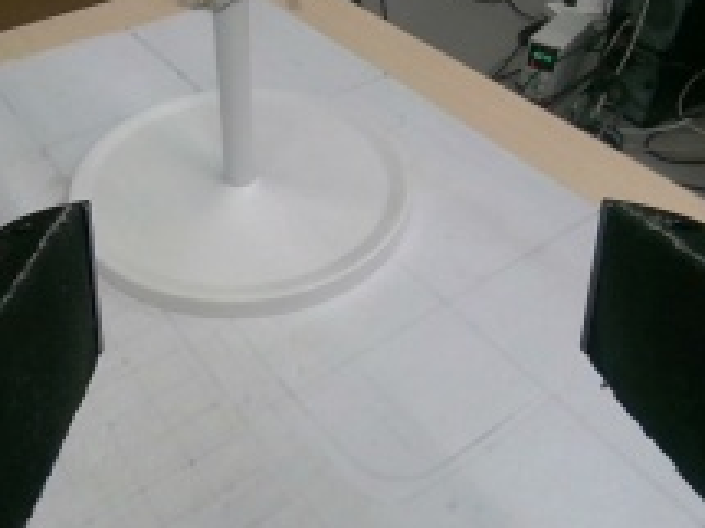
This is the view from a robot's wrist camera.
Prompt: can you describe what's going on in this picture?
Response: a white round base with an upright pole sits on a table covered in white, faintly lined sheeting with a light wood edge. two dark gripper fingers reach in from the left and right. in the top right corner past the table there's a tangle of cables and some equipment with a small green display.

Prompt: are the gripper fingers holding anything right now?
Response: no, there's nothing between them

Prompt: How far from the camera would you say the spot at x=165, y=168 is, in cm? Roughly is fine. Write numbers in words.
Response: Forty-four centimetres.

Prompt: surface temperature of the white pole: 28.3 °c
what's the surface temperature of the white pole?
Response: 28.3 °c

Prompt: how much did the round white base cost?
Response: can't tell from the photo

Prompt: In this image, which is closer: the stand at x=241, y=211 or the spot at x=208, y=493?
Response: The spot at x=208, y=493.

